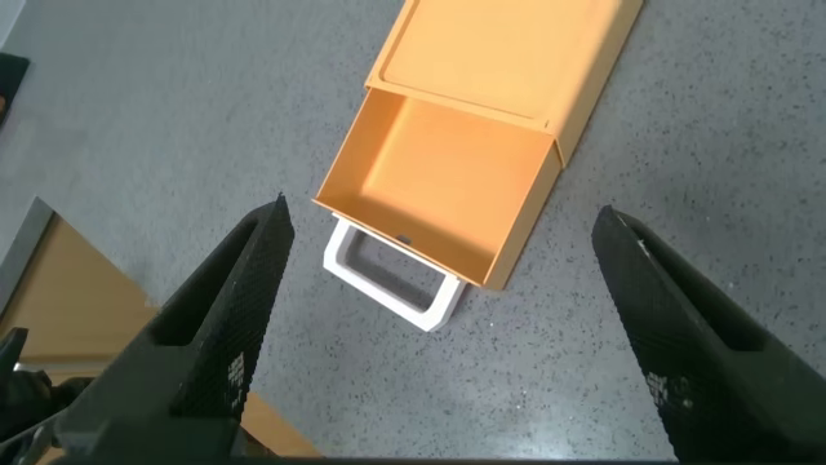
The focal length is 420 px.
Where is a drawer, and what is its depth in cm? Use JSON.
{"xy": [439, 181], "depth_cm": 42.7}
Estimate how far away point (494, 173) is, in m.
0.403
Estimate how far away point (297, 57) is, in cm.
57.9
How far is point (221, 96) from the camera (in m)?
0.636
